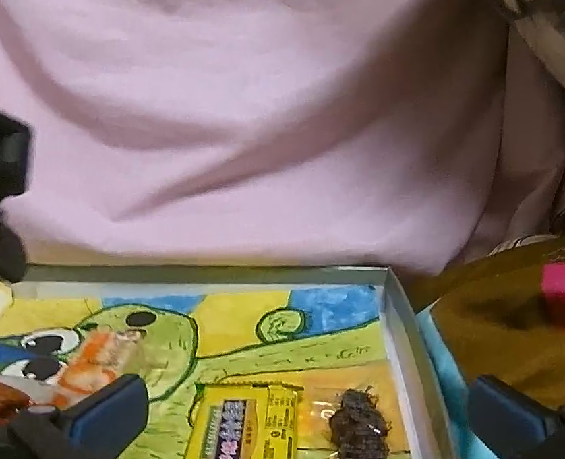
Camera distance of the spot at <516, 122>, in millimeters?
418 mm
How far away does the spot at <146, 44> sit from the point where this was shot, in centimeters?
41.8 cm
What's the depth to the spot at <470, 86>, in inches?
17.2 in
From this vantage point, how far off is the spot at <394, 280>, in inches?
13.9 in
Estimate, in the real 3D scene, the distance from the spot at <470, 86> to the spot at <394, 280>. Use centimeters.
21.5 cm
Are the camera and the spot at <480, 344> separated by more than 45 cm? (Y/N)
N
